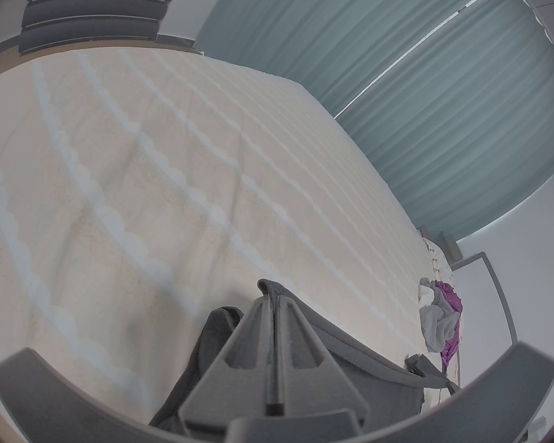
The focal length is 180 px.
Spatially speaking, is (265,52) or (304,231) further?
(265,52)

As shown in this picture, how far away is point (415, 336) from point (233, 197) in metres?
0.58

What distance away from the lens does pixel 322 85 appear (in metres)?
1.16

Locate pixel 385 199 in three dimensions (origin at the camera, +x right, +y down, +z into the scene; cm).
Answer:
(53.3, -10.2, 79.2)

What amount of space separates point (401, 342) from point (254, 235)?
0.41 meters

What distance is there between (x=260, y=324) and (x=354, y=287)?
0.26 metres

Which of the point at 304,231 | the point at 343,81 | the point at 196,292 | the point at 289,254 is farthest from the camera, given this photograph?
the point at 343,81

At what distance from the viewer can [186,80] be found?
0.826 feet

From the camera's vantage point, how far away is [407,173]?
49.75 inches

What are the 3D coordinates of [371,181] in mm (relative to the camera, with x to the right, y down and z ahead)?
(434, -178, 750)

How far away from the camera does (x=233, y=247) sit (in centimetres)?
17.6

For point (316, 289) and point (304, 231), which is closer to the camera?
point (316, 289)

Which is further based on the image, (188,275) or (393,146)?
(393,146)

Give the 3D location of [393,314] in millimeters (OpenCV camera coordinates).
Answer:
(256, 208, 330)

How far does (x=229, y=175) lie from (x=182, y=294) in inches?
5.80

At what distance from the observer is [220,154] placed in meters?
0.22

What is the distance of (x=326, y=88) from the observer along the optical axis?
1.16 m

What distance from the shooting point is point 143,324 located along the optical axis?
0.10 m

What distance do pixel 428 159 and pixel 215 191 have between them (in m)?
1.67

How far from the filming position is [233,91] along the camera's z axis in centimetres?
34.0

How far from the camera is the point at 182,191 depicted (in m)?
0.16

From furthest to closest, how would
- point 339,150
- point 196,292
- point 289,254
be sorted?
point 339,150, point 289,254, point 196,292

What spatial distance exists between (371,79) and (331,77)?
0.31 metres
